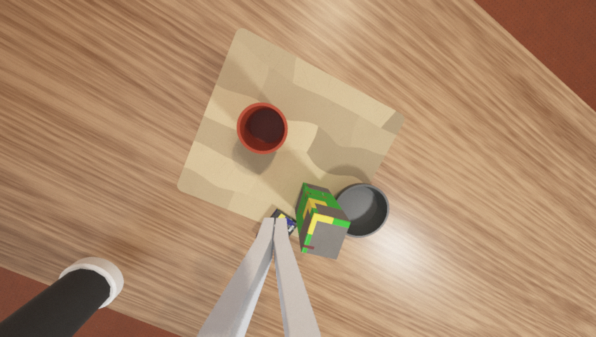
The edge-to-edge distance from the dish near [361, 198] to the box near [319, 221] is 0.9 cm.
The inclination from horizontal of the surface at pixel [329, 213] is 90 deg.
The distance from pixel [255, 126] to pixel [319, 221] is 18.2 cm.
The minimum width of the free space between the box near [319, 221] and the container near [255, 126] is 7.9 cm.
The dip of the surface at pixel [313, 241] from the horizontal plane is 0 deg.
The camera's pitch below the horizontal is 76 deg.
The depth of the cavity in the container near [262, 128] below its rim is 8.0 cm.
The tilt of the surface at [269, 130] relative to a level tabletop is 0 deg.
